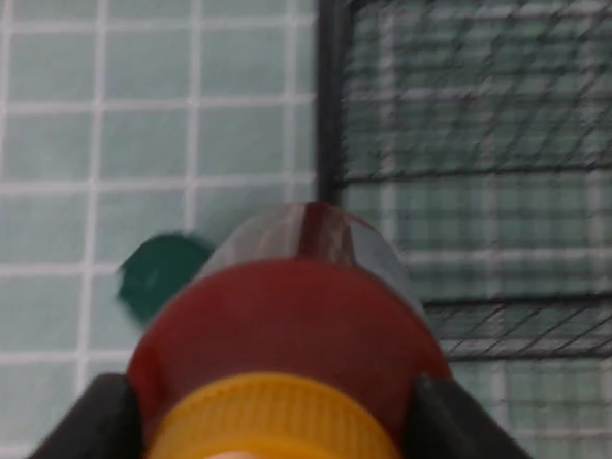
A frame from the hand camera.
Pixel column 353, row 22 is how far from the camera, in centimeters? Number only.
46.6
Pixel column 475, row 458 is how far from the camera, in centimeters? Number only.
9.4
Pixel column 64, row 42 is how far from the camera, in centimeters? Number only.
46.8
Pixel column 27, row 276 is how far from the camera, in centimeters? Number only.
43.7
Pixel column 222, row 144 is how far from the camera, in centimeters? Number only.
45.6
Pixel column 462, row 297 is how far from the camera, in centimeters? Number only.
43.8
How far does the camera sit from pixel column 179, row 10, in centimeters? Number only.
47.4
